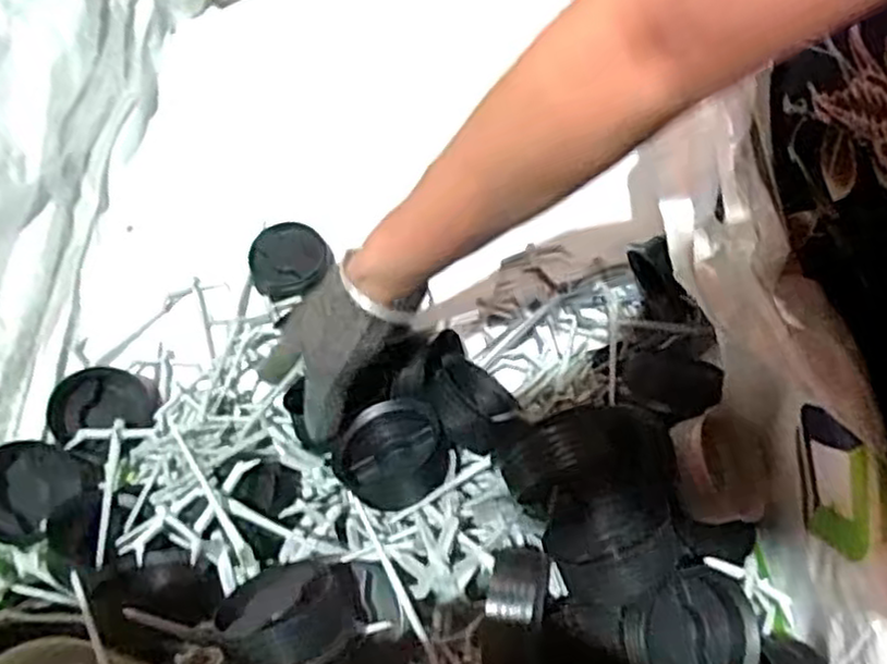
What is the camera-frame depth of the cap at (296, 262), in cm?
69.6
